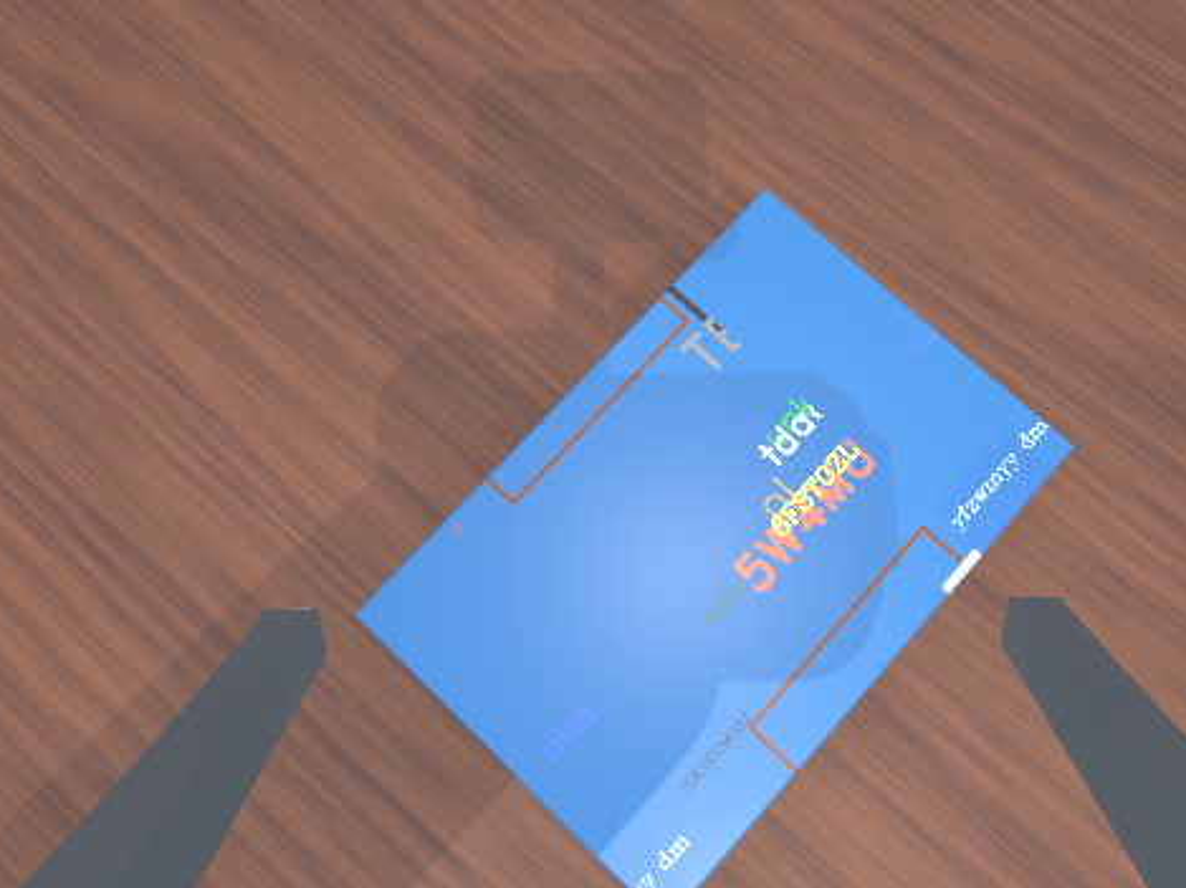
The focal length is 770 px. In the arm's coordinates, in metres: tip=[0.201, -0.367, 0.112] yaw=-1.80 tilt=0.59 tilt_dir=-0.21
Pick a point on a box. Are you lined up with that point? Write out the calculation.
Box: at (714, 547)
Where the gripper would land: (667, 609)
Offset right in the image ≈ 0.011 m
Offset up in the image ≈ 0.014 m
Image right, in the arm's axes = (cos(yaw), sin(yaw)) = (cos(-1.80), sin(-1.80)) = (-0.227, -0.974)
Image up, in the arm's axes = (-sin(yaw), cos(yaw)) = (0.974, -0.227)
Move = offset right × image right + offset up × image up = 0.011 × (-0.227, -0.974) + 0.014 × (0.974, -0.227) = (0.011, -0.014) m
New position = tip + move = (0.201, -0.367) + (0.011, -0.014) = (0.212, -0.381) m
Distance to move = √(0.011² + (-0.014)²) = 0.018 m
Lined up (within 0.02 m)? 0.018 < 0.02, so yes
